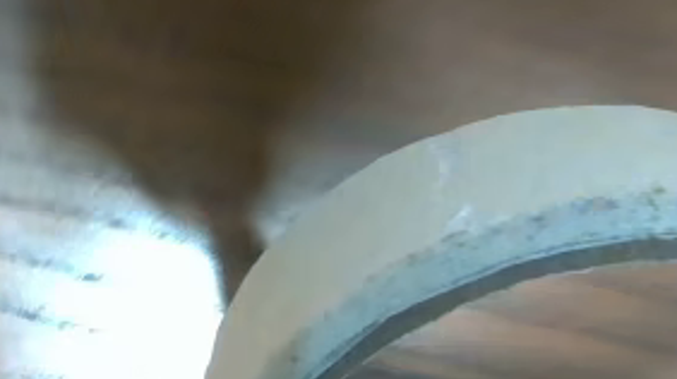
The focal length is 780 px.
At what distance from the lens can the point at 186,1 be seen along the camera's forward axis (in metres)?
0.10

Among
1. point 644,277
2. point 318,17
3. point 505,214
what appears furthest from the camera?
point 644,277

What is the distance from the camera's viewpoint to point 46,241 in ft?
0.38

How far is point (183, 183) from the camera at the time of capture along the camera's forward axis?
0.377ft

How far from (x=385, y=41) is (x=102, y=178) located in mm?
46

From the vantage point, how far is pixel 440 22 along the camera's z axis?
112 mm

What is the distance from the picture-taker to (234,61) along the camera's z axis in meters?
0.11

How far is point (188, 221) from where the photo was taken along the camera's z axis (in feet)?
0.39

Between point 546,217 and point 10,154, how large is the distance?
7.6 cm

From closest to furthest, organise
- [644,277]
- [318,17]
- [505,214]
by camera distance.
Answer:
[505,214] < [318,17] < [644,277]

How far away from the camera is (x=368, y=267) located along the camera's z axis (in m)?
0.07

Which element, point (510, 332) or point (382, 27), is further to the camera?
point (510, 332)

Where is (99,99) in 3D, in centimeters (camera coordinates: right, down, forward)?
(-3.4, -1.3, 10.8)

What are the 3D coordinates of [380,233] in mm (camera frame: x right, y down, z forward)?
(4, 4, 77)

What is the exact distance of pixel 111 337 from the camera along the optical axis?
123 millimetres

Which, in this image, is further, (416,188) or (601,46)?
(601,46)

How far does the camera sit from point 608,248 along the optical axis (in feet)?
0.23

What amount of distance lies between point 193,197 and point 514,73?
50 mm

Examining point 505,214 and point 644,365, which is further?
point 644,365

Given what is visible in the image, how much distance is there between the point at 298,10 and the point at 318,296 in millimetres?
49

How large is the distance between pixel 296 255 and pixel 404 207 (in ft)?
0.05

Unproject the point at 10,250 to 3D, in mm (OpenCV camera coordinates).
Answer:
(-51, 10, 115)
